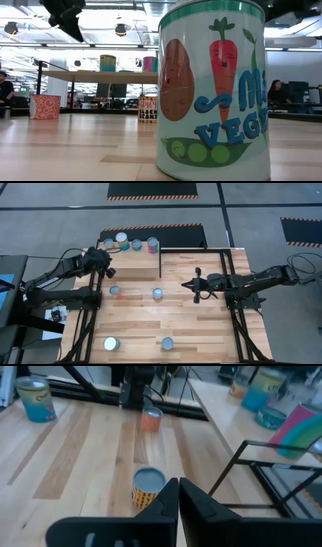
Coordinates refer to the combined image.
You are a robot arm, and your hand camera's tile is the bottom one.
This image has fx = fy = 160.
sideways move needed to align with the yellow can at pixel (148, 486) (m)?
left 0.040 m
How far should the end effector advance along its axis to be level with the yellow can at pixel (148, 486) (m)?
approximately 0.174 m
